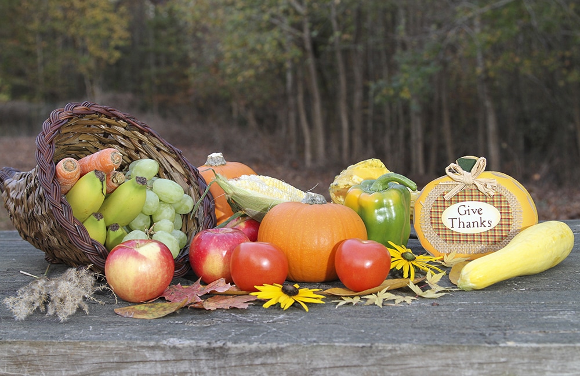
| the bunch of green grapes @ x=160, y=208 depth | 968 mm |
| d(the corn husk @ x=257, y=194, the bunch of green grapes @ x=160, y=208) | 124 mm |
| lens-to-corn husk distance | 988 mm |
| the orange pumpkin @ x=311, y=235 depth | 901 mm |
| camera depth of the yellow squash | 871 mm |
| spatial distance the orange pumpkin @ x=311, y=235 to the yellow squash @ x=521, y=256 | 240 mm |
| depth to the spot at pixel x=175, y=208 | 986 mm |
